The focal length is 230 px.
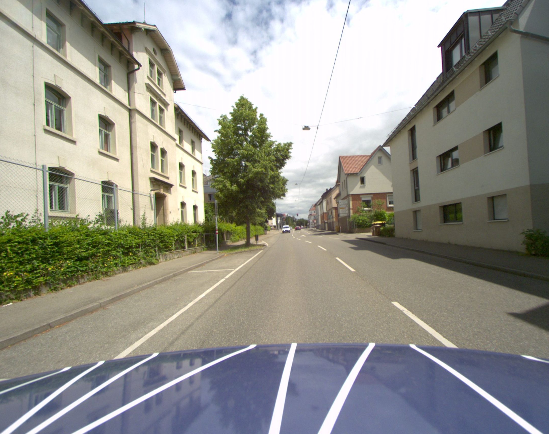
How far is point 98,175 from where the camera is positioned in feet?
45.0

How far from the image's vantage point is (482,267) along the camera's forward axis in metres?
6.54

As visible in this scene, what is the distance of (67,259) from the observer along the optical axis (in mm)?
6792

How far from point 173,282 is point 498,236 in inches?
492

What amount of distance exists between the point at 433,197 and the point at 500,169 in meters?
4.54

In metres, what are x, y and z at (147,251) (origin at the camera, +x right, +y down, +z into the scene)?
(-5.35, 1.49, 10.37)

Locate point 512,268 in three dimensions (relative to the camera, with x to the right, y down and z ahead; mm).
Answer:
(6847, 1475, 5957)

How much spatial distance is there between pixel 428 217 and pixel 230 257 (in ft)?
40.2

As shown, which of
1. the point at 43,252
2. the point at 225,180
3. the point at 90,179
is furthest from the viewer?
the point at 225,180

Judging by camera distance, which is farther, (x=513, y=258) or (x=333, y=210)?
(x=333, y=210)

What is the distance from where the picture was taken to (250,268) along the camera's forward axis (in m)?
9.39

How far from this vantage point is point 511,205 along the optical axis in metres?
7.96

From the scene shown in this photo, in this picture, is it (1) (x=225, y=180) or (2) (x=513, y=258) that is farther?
(1) (x=225, y=180)

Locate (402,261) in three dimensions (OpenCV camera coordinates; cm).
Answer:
(506, 177, 856)

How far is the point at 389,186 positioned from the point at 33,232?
33010mm

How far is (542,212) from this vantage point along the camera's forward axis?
717cm

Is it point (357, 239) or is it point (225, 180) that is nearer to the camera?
point (225, 180)

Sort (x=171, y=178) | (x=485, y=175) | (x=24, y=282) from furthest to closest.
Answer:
1. (x=171, y=178)
2. (x=485, y=175)
3. (x=24, y=282)

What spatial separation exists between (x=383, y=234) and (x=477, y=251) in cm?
1169

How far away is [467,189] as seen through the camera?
33.3 feet

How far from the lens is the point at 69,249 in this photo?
6.91m

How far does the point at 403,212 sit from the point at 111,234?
57.6 ft

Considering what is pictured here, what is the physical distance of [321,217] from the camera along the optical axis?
67000mm
